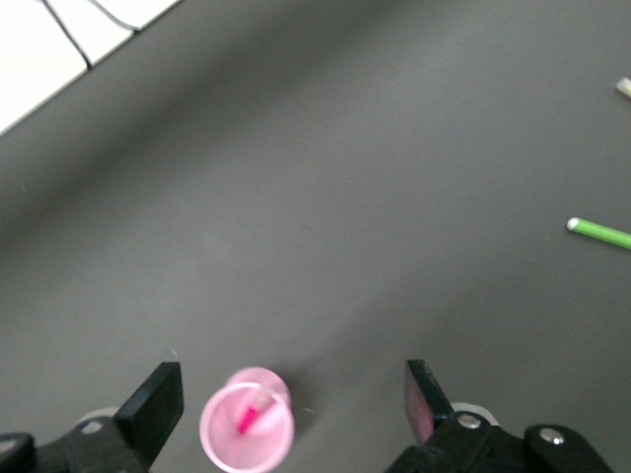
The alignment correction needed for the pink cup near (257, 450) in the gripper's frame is 5.6cm to the left and 18.6cm down.
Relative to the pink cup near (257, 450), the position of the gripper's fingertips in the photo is higher.
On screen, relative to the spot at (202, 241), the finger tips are lower.
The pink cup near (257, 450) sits 41.0cm from the camera.
